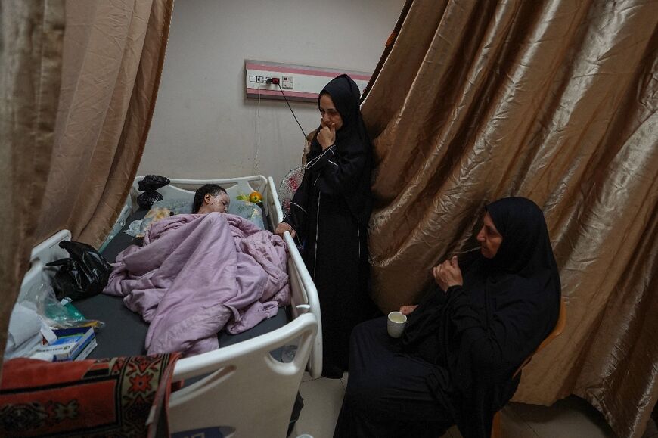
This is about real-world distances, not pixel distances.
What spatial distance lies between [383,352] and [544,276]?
0.69 meters

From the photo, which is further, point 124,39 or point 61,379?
point 124,39

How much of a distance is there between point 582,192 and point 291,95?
1.94 meters

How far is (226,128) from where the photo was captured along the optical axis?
2422 mm

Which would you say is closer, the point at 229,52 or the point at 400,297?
the point at 400,297

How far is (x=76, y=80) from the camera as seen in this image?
1.06 metres

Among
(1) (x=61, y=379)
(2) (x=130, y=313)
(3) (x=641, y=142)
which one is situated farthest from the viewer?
(2) (x=130, y=313)

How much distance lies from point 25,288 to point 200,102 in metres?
1.64

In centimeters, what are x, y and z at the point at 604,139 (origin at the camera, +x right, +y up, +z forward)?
(102, 29, 115)

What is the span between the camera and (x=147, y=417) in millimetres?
742

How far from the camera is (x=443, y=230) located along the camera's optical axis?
1.36 m

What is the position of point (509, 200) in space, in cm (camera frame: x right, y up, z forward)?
(68, 7, 117)

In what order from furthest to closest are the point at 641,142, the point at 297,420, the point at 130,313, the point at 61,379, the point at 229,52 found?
the point at 229,52, the point at 297,420, the point at 130,313, the point at 641,142, the point at 61,379

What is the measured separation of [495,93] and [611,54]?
13.3 inches

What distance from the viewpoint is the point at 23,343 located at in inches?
37.2

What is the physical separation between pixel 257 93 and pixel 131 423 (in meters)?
2.15

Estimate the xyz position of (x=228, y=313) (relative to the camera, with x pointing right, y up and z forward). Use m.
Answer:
(-0.38, -0.35, 1.16)

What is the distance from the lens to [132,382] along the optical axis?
73cm

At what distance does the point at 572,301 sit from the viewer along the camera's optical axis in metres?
1.32

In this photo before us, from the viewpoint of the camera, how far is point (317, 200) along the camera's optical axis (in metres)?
1.71

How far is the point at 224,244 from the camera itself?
55.4 inches

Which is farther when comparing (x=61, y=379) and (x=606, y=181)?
(x=606, y=181)

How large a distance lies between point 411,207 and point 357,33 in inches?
65.0
